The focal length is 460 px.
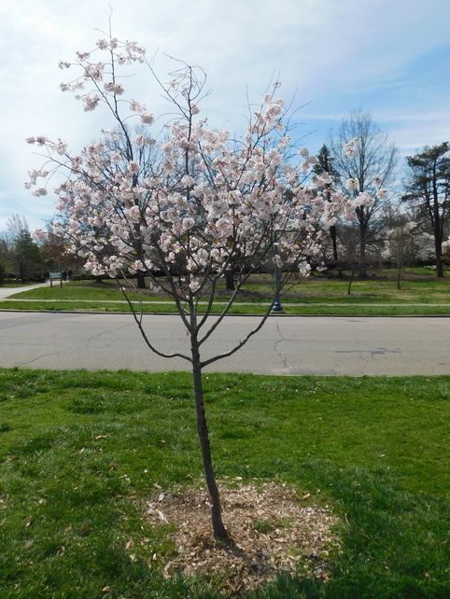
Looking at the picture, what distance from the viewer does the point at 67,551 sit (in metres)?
3.03

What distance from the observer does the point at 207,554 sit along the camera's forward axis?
3.10m

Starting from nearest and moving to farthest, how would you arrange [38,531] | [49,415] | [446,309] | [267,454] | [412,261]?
[38,531] < [267,454] < [49,415] < [446,309] < [412,261]

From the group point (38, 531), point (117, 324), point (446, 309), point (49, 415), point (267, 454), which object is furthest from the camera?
point (446, 309)

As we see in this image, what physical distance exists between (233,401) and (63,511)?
3.25 meters

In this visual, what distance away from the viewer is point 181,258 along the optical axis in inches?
168

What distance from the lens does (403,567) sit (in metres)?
2.87

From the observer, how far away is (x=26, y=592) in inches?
105

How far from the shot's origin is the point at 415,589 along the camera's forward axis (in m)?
2.70

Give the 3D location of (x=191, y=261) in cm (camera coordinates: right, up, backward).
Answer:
(-26, 30, -358)

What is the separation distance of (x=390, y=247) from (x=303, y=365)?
31.1m

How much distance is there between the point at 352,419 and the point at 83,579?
12.2 feet

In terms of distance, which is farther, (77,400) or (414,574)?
(77,400)

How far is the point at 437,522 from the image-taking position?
3322 mm

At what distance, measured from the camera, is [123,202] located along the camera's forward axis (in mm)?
3464

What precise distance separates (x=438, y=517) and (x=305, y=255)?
233 centimetres

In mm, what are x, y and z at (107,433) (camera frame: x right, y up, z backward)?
(-1304, -1490, -5077)

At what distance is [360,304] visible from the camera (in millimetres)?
21725

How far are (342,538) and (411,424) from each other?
2.57m

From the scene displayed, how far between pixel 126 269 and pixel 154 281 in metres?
1.05

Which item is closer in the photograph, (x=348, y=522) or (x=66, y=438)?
(x=348, y=522)

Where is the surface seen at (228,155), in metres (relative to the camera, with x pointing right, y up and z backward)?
(0.03, 1.14, -3.63)

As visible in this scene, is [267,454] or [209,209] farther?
[267,454]
